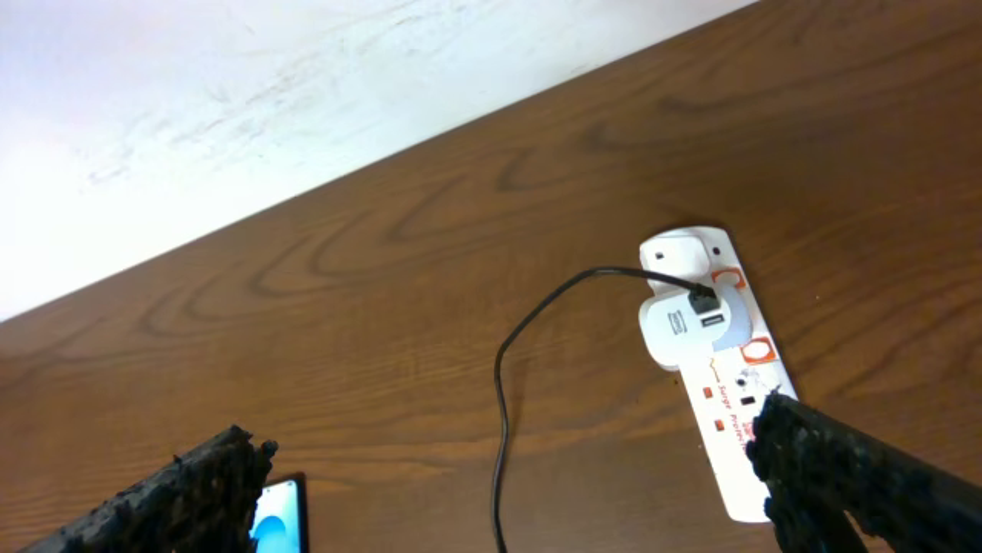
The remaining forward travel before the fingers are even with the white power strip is 205mm.
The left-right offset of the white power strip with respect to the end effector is 147mm to the right.
